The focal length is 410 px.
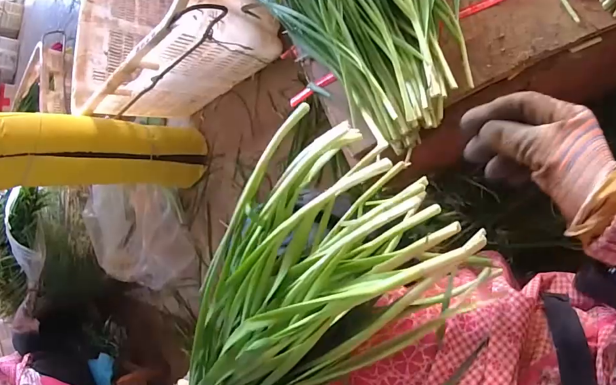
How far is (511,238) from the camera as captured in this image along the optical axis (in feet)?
1.71

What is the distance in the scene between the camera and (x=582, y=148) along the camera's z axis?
0.703ft

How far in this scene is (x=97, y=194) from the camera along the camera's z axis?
102.4 cm

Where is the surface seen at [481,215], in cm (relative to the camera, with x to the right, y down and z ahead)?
(25.7, 3.1, 56.0)

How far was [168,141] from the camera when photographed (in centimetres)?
96.9

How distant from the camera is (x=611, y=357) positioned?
0.761ft

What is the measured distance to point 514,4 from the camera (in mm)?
366

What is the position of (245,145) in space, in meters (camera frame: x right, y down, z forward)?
(-0.158, -0.117, 1.001)

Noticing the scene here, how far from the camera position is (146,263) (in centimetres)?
106.3

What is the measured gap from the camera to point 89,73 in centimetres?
89.4

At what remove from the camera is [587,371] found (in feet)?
0.79
